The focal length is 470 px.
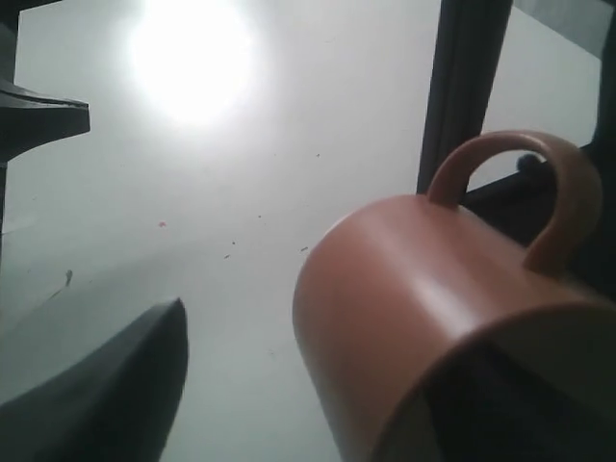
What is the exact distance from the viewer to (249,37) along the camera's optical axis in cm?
69.1

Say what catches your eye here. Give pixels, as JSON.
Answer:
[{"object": "mug", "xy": [404, 289]}]

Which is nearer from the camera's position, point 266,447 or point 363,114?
point 266,447

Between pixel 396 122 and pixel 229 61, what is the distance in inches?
10.43

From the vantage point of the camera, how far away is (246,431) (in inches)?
12.91

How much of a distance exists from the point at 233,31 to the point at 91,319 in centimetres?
47.7

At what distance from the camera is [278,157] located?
1.681ft

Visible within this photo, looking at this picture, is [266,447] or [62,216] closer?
[266,447]

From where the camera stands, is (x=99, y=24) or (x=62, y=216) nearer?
(x=62, y=216)

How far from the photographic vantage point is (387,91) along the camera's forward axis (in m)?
0.567

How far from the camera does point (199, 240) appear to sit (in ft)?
1.466

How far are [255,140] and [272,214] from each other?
117mm

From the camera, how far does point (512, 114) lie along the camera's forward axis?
0.515 meters

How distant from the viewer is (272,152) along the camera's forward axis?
51.8cm

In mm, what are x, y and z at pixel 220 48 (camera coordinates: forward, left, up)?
(680, 123, 232)

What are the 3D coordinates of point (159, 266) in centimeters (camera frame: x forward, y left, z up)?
(43.2, 13.4, -5.0)

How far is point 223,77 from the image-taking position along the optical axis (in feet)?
2.066

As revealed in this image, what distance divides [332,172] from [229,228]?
120 mm
